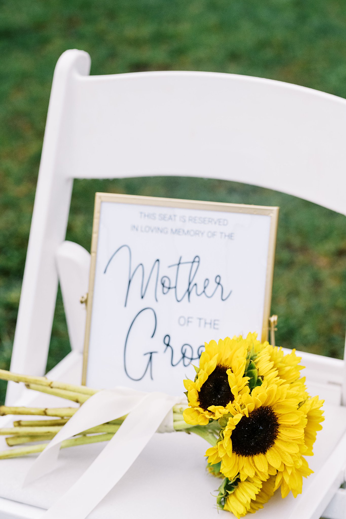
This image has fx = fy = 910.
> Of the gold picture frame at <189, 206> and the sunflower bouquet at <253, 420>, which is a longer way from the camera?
The gold picture frame is the more distant one.
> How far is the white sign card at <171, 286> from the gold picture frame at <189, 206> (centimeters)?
Around 9.8 cm, point to point.
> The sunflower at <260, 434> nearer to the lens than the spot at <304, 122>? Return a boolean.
True
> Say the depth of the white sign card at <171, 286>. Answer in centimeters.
108.8 cm from the camera.
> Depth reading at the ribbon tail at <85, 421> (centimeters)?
Estimated at 98.4 cm.
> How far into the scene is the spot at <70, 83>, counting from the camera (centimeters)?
It's about 119.4 cm away.
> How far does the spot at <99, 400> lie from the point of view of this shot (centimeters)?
Around 100.0 cm.
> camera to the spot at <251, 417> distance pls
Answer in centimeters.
It's roughly 89.3 cm from the lens.
